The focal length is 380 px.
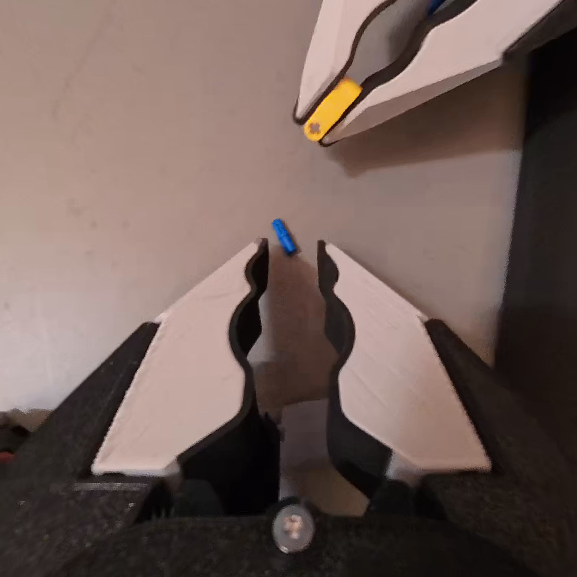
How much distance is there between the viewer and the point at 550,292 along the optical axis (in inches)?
5.95

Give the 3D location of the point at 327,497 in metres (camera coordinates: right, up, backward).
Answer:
(0.015, -0.081, -0.150)

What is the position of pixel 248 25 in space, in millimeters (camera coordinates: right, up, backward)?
(-19, 125, -180)

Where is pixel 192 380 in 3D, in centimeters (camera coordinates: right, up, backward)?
(-2.0, -1.9, -7.9)

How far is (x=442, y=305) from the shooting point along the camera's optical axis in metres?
0.165

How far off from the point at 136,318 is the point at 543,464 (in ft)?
0.460

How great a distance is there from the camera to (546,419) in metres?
0.141

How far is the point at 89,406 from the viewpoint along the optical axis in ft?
0.243

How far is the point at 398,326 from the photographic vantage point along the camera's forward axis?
3.61 inches

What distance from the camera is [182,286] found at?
159 millimetres

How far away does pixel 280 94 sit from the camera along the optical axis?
0.576 ft

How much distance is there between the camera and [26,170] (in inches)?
6.38

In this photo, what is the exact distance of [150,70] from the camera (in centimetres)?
17.3
